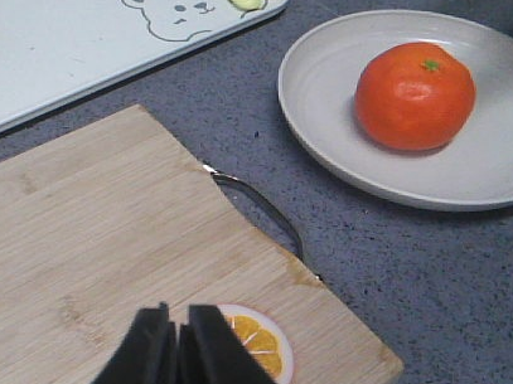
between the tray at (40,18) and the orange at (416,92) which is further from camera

the tray

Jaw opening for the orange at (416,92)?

7.0 centimetres

